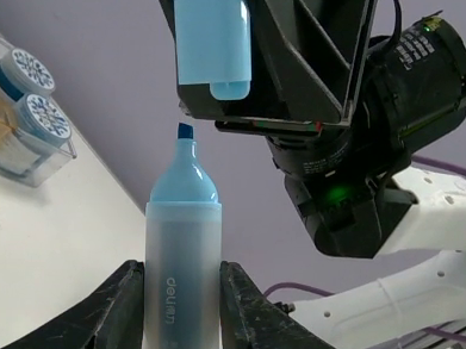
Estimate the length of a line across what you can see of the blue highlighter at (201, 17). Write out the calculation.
True size ≈ 2.2 cm
Edge pixels: (175, 19), (250, 16)
Apparent size = √((250 - 175)² + (19 - 16)²) = 75 px
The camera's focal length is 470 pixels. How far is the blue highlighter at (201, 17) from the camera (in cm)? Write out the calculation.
Depth = focal length · true size / apparent size = 470 · 2.2 / 75 = 13.8 cm
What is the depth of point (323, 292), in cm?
76.6
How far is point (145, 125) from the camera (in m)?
0.747
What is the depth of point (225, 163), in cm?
74.5
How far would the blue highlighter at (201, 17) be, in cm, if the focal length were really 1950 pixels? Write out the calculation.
Depth = focal length · true size / apparent size = 1950 · 2.2 / 75 = 57.2 cm
